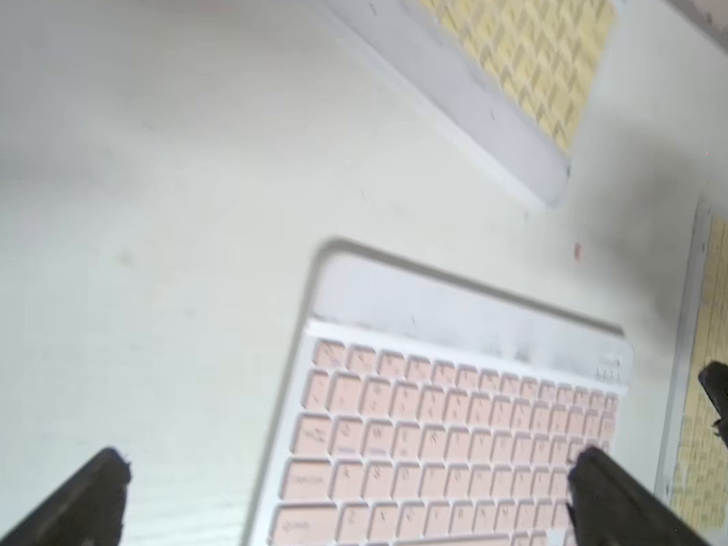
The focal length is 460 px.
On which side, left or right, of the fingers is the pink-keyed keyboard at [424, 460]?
Right

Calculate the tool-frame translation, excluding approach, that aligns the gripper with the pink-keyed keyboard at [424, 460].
Right: 3.8 cm / down: 11.7 cm

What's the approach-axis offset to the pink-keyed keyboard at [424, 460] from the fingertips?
8.6 cm

